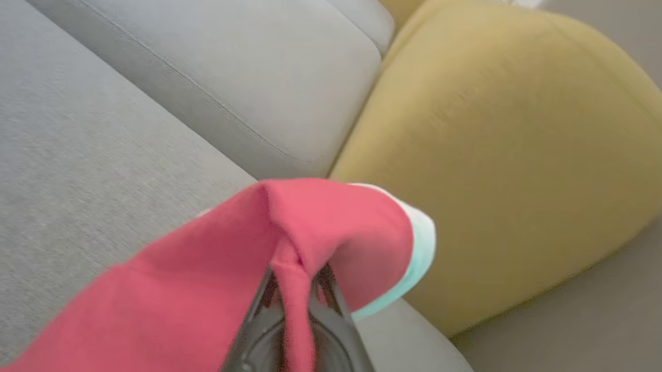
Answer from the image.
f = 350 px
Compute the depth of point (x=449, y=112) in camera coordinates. roughly 428 millimetres
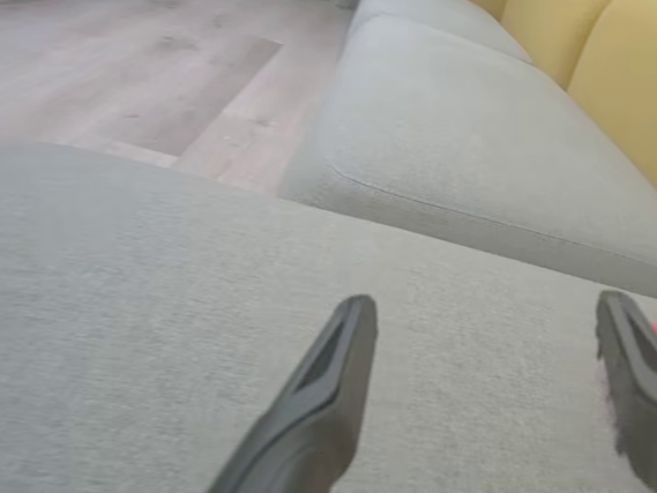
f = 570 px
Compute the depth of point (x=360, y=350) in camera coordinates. roughly 96 millimetres
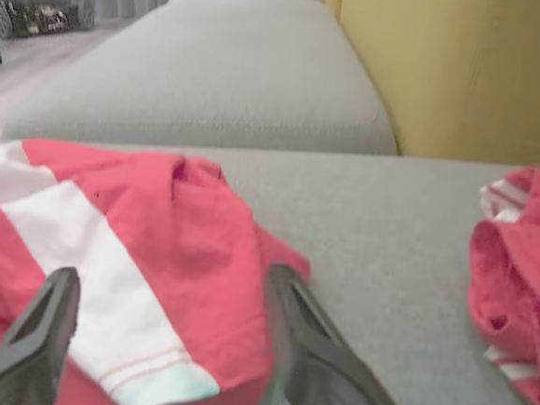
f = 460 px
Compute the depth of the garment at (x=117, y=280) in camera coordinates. roughly 162 millimetres
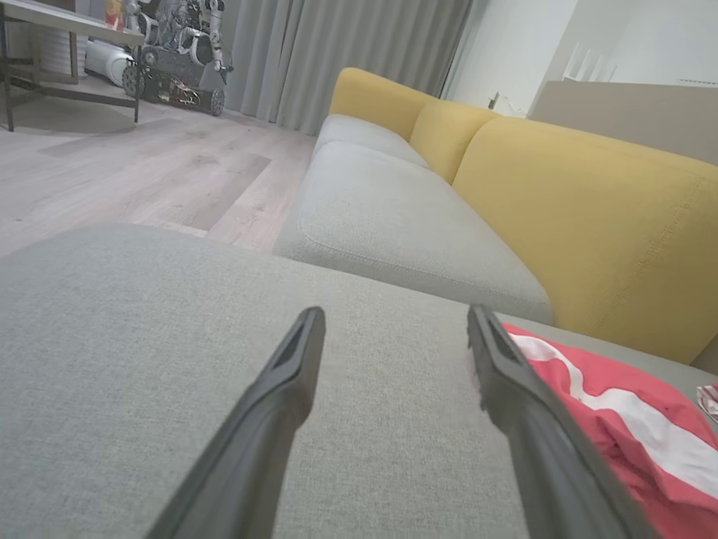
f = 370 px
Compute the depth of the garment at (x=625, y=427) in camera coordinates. roughly 248 millimetres
